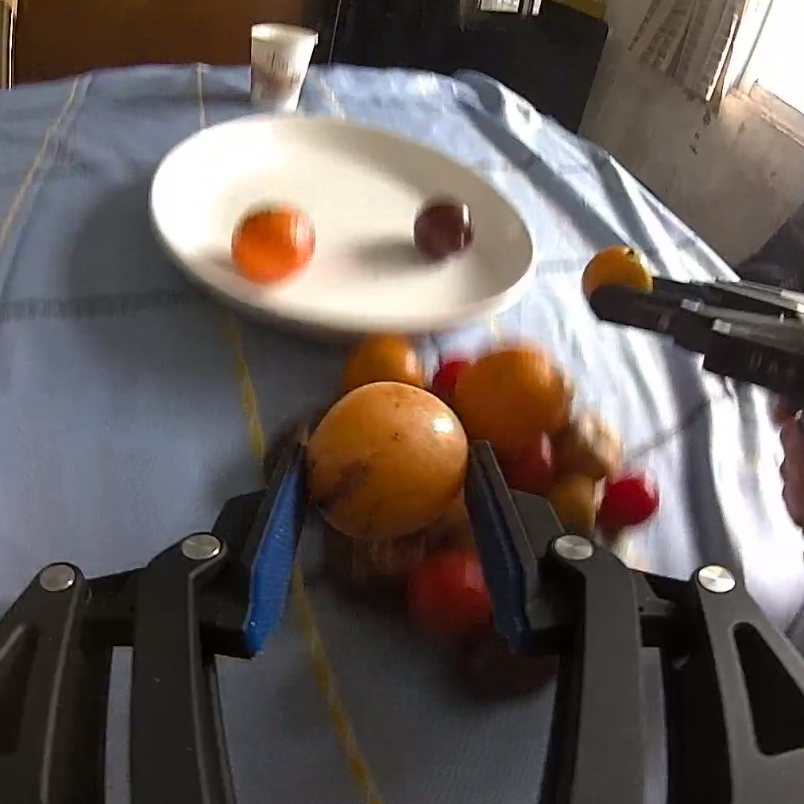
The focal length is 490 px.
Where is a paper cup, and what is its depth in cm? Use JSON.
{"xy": [280, 65], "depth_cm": 44.7}
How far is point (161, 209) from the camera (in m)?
0.26
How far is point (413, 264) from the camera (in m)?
0.32
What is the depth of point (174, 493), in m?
0.18
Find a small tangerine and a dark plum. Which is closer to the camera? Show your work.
Small tangerine: at (274, 245), depth ≈ 25.1 cm
Dark plum: at (445, 226), depth ≈ 30.5 cm
Comparison: 25.1 < 30.5
Closer to the camera: small tangerine
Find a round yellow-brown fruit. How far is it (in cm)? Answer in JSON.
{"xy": [389, 456], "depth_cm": 10.5}
